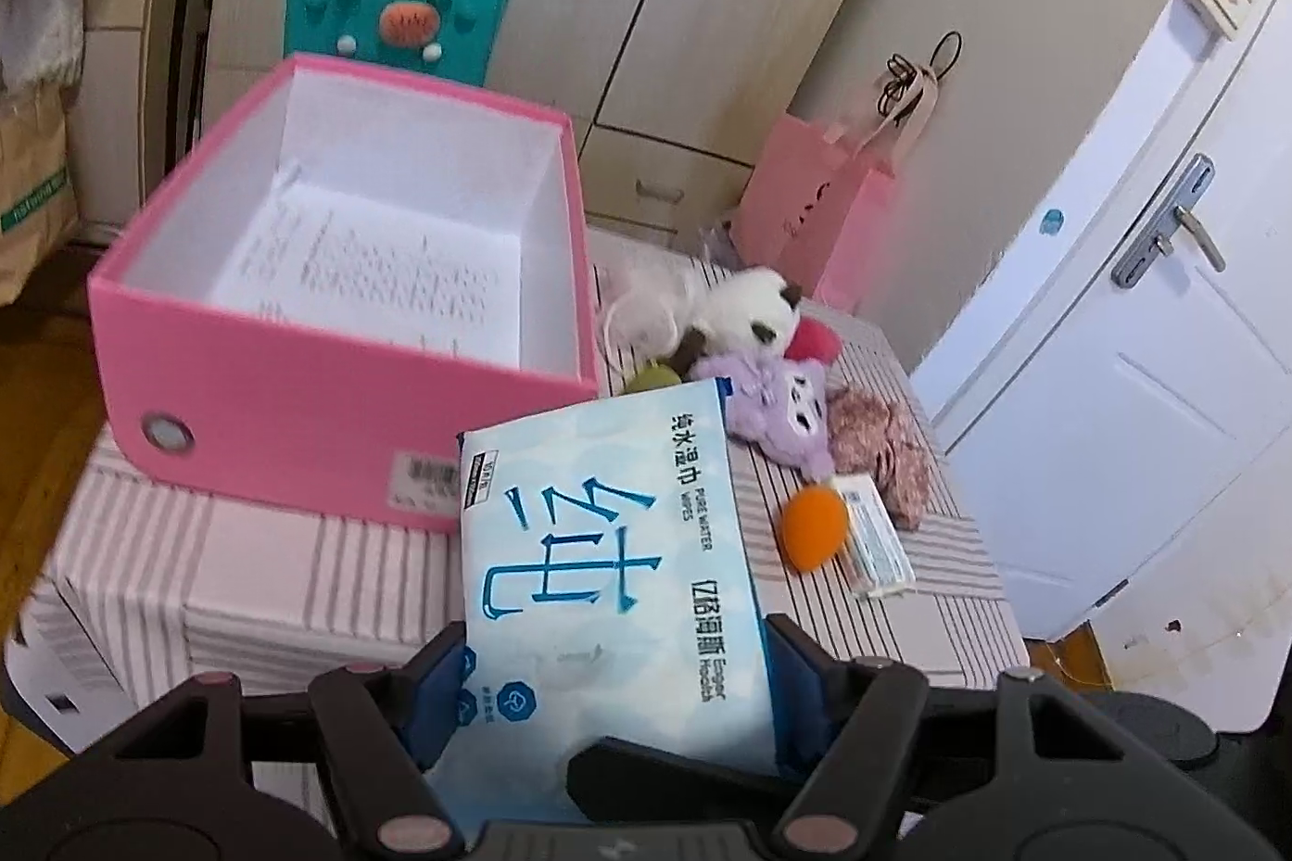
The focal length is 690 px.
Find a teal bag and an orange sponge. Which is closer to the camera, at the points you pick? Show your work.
Teal bag: pixel (401, 17), depth ~ 73.2 cm
Orange sponge: pixel (814, 531), depth ~ 38.4 cm
Compare the depths: 38.4 < 73.2
Closer to the camera: orange sponge
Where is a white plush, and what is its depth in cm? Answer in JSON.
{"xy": [744, 318], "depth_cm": 46.4}
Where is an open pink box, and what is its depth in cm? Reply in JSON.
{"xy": [327, 392], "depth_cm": 24.5}
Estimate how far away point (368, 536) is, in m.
0.308
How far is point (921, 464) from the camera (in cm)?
47.7
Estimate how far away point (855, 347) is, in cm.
61.6
